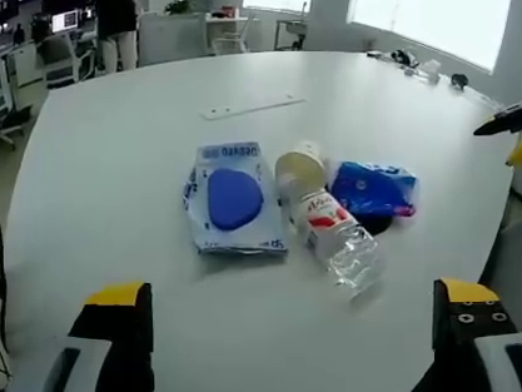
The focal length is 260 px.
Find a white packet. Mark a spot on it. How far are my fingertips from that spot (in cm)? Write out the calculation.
Where the fingertips would meet: at (287, 270), depth ≈ 12.4 cm
White packet: at (234, 199), depth ≈ 34.5 cm
Forward = object depth - fingertip depth = 34.5 - 12.4 = 22.1 cm
Right of the fingertips ≈ -7.4 cm
Down from the fingertips ≈ -0.9 cm
Distance = √(forward² + right² + down²) = √(22.1² + (-7.4)² + (-0.9)²) = 23.3 cm
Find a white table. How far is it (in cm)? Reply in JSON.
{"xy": [134, 159], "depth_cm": 40.4}
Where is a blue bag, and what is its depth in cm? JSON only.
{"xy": [374, 189], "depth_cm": 37.7}
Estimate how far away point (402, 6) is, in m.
2.21
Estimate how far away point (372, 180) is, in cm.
37.8
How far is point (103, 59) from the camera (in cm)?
198.7
